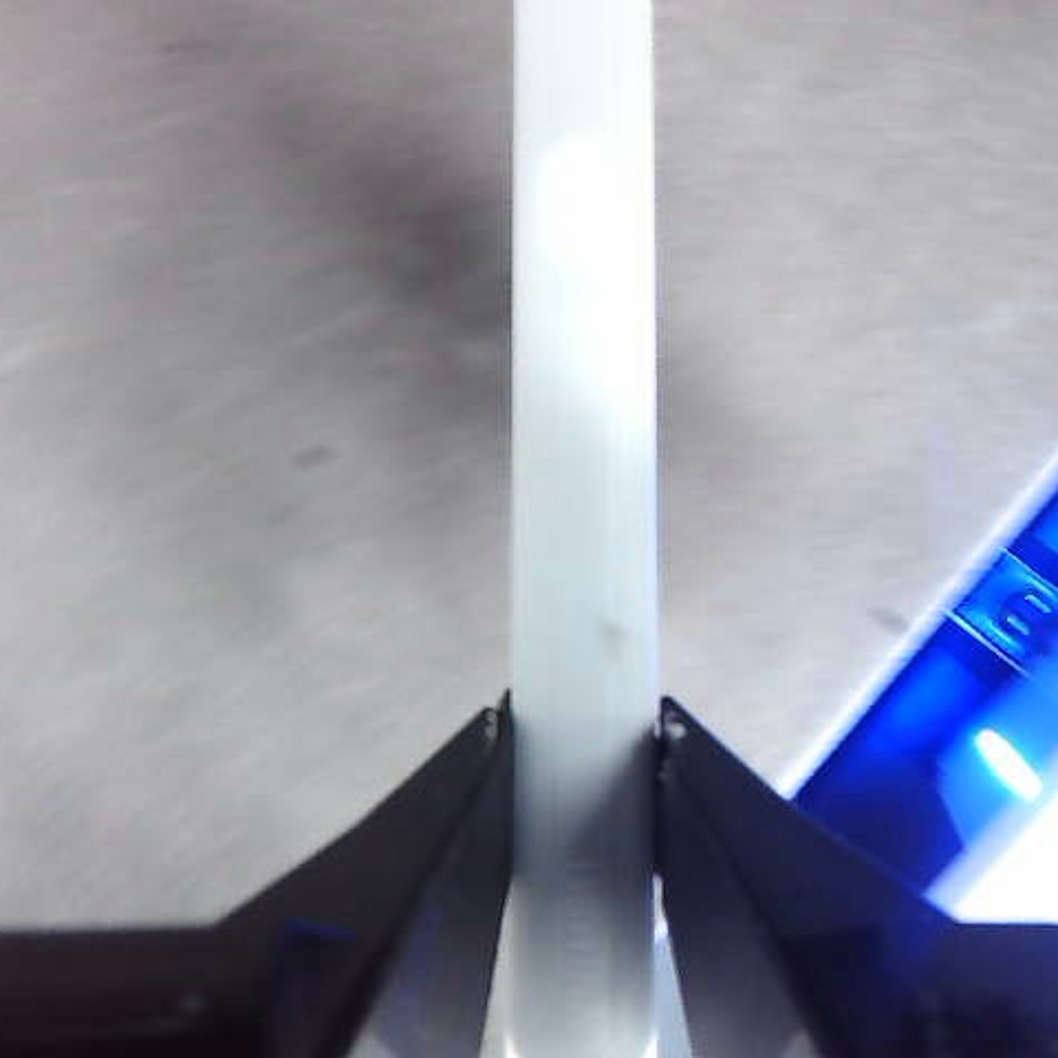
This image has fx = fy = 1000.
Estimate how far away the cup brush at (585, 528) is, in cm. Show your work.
True size ≈ 1.7 cm
Edges: (513, 528), (658, 529)
Size in pixels = √((658 − 513)² + (529 − 528)²) = 145 px
Depth = focal length × true size / size in pixels = 1000 × 1.7 / 145 = 11.7 cm
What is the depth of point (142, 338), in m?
0.28
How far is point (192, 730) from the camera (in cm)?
27.6
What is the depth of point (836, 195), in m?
0.25
